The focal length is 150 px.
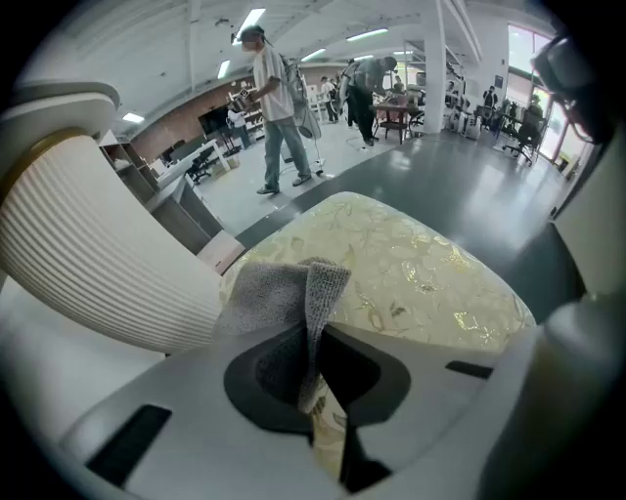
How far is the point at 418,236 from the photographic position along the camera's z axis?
5.56 inches

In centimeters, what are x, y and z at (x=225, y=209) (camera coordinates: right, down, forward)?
(-115.9, -54.0, 180.5)

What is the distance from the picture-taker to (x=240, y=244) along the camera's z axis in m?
0.785

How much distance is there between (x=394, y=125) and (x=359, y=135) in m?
1.011

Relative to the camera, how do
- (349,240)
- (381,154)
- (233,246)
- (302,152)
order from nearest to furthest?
(349,240)
(233,246)
(381,154)
(302,152)

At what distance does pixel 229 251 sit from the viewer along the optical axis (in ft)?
2.482

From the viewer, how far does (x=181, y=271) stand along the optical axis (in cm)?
26.8

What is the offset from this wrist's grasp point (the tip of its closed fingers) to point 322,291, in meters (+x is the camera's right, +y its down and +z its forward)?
(-0.001, -0.025, -0.012)

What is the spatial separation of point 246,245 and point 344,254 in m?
0.777

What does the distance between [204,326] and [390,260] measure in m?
0.411

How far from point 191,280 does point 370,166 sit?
1.317 m

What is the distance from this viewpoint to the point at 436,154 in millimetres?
1043

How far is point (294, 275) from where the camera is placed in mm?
128

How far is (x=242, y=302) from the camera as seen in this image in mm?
126

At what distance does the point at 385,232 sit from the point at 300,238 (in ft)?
0.317

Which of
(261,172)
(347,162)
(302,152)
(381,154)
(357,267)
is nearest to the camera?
(357,267)

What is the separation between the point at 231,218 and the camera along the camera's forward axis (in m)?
1.625

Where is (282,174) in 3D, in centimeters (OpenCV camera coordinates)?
(-42.8, -110.7, 202.2)

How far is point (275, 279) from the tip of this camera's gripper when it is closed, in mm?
52

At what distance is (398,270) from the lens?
0.408 feet

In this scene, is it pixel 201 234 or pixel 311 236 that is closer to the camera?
pixel 311 236

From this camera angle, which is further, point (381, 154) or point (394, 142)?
point (394, 142)

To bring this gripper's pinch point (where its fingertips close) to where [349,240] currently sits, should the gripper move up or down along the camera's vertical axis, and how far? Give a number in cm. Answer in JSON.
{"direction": "up", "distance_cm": 6.3}

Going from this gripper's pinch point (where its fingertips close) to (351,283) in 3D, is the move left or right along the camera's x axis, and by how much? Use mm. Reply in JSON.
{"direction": "right", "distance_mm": 28}

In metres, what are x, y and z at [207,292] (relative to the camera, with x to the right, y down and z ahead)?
(-0.270, 0.113, 0.334)

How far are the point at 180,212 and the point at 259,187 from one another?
56.16 inches

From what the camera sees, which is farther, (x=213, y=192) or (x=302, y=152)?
(x=213, y=192)
